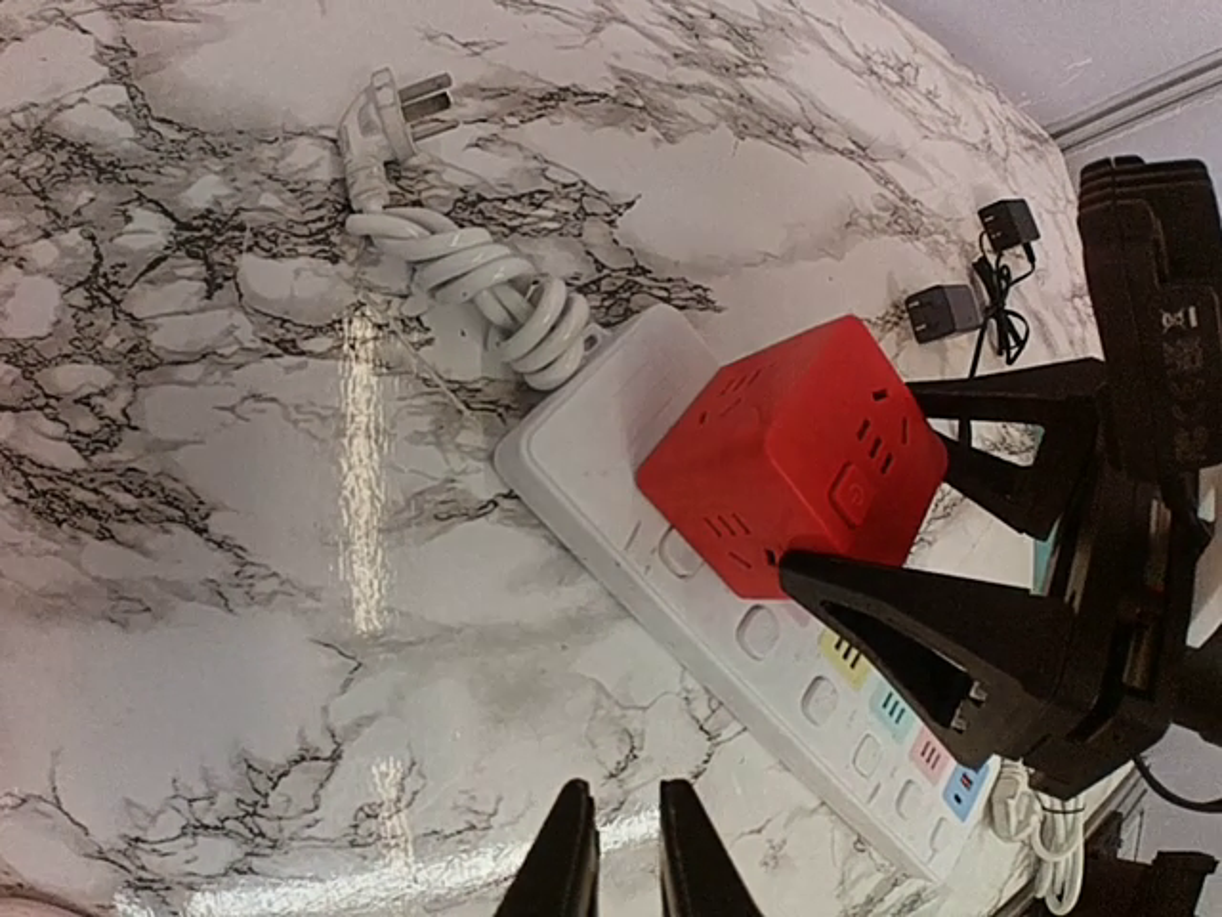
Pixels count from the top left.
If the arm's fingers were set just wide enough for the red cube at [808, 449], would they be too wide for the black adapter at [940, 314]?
yes
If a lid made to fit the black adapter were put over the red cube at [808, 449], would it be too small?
yes
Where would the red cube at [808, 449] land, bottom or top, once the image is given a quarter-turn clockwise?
bottom
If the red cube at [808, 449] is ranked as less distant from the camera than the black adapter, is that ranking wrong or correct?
correct
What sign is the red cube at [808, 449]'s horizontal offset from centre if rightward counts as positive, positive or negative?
positive
